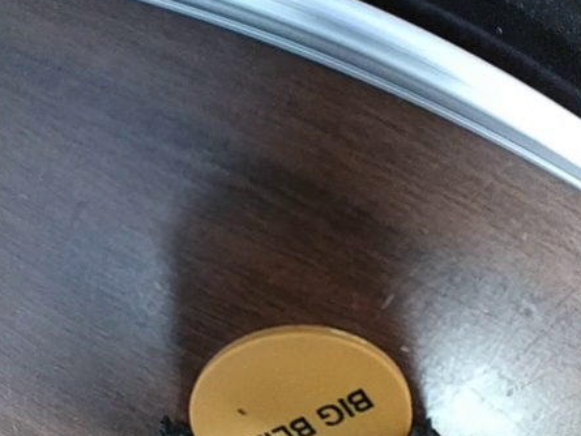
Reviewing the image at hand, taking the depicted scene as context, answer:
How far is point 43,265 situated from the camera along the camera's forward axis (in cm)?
8.2

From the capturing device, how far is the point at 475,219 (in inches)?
3.00

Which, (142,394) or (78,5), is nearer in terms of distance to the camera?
(78,5)

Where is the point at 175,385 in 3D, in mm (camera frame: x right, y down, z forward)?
(-25, 36, 88)

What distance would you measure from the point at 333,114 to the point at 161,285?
45 mm

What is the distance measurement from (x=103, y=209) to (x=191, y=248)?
0.73 inches

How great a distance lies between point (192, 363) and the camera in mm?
86

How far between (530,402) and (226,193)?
0.084 metres

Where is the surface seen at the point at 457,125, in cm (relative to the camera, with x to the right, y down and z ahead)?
(2.9, -1.6, 7.2)

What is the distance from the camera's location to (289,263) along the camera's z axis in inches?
3.14

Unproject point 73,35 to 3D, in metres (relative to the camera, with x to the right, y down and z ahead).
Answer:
(-0.040, -0.034, 0.070)

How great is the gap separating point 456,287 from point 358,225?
2.3 centimetres

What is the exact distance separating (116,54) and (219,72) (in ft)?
0.064

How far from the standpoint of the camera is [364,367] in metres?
0.082

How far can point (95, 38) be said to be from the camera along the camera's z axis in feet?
0.229

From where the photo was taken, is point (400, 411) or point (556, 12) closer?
point (556, 12)

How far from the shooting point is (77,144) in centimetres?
7.5

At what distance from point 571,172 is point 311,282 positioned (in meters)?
0.051

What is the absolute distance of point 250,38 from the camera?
6.9cm

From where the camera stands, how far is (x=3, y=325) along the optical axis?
0.087 meters
